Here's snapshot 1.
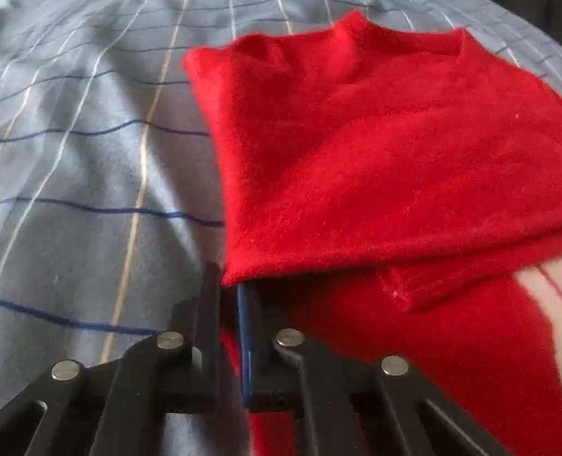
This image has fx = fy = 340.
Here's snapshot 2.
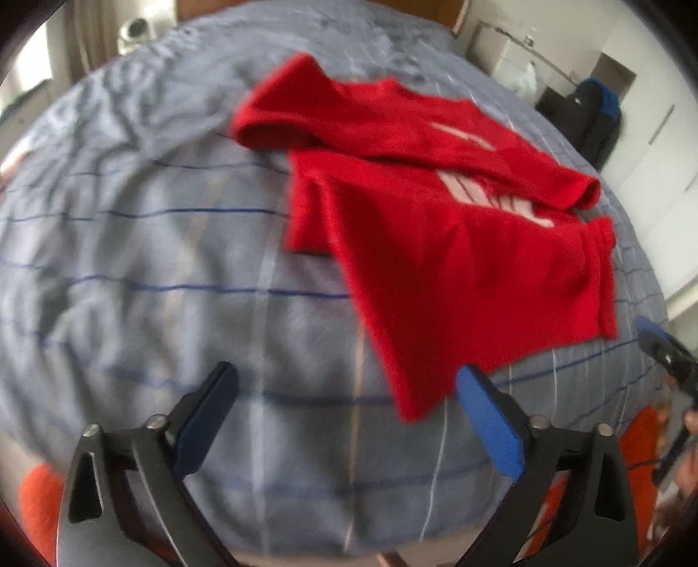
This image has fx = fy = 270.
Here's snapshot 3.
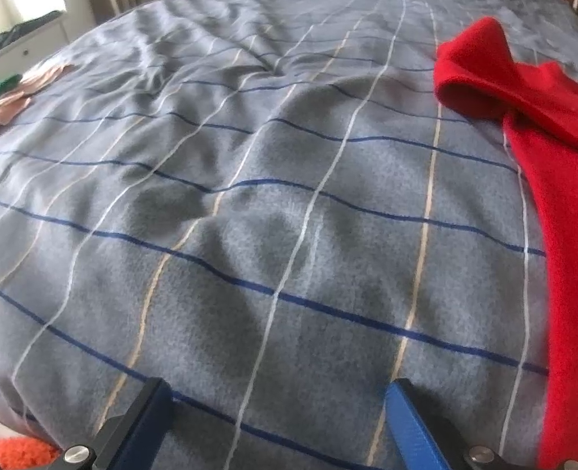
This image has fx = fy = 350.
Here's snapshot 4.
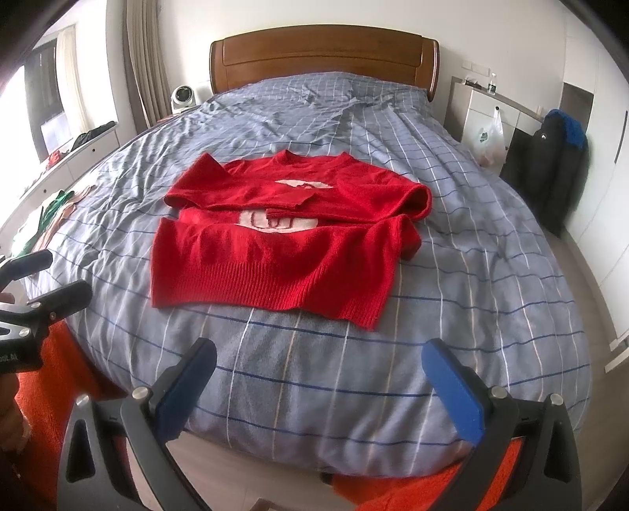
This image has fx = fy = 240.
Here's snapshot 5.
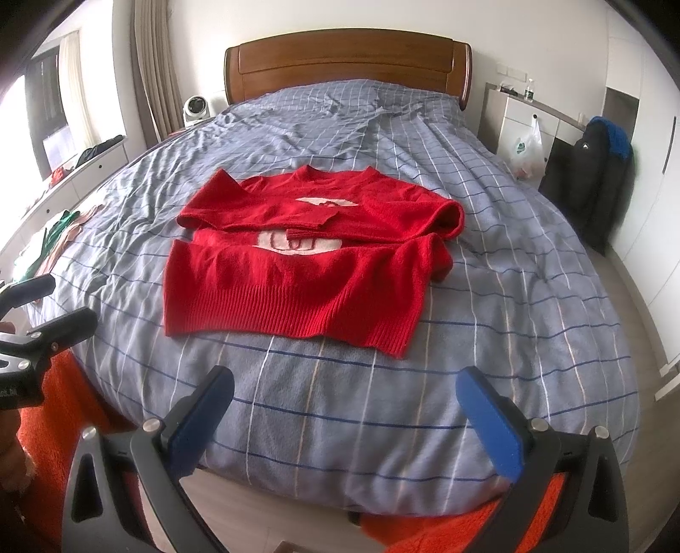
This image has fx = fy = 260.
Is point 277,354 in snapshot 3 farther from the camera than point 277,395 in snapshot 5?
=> Nope.
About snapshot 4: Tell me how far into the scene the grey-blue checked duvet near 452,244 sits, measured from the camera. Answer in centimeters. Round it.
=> 33 cm.
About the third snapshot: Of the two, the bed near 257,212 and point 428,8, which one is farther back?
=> Point 428,8.
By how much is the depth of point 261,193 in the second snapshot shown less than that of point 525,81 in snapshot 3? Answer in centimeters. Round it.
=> 11 cm.
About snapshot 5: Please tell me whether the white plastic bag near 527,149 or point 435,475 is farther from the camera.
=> The white plastic bag near 527,149.
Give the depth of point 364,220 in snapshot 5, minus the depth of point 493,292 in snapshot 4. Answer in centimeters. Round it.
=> 10 cm.
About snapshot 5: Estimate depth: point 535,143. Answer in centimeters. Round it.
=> 106 cm.
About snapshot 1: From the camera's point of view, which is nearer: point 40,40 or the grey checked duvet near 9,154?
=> The grey checked duvet near 9,154.
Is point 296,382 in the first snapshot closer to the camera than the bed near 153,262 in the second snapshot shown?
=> Yep.
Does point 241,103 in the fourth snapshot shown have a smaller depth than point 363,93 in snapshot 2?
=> Nope.
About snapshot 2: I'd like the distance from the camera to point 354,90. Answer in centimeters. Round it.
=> 25 cm.
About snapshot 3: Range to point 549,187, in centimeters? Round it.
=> 14 cm.
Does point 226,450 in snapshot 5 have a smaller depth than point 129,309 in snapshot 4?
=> Yep.
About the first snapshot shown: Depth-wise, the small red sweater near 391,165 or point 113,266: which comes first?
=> Point 113,266.
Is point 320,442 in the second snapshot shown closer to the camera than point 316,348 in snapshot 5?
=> Yep.
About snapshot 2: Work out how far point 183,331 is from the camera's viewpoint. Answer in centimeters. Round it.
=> 11 cm.
